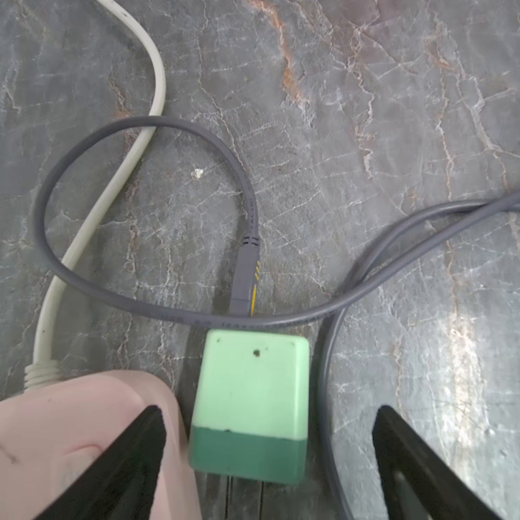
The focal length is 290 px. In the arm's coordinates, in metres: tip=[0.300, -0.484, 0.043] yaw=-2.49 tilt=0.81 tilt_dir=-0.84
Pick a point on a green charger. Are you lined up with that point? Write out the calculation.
Green charger: pixel (251, 386)
Going straight down, the gripper lands at: (266, 417)
Error right in the image ~ -0.006 m
Error up in the image ~ 0.009 m
Image right, in the arm's axes = (cos(yaw), sin(yaw)) = (cos(-2.49), sin(-2.49)) = (-0.795, -0.606)
Image up, in the arm's axes = (-sin(yaw), cos(yaw)) = (0.606, -0.795)
Move = error right * image right + error up * image up = -0.006 * (-0.795, -0.606) + 0.009 * (0.606, -0.795) = (0.010, -0.004) m
Goal = tip + move = (0.300, -0.484) + (0.010, -0.004) = (0.310, -0.488) m
Length of the move = sqrt(0.010**2 + (-0.004)**2) = 0.011 m
Lined up (within 0.02 m)? 0.011 < 0.02, so yes
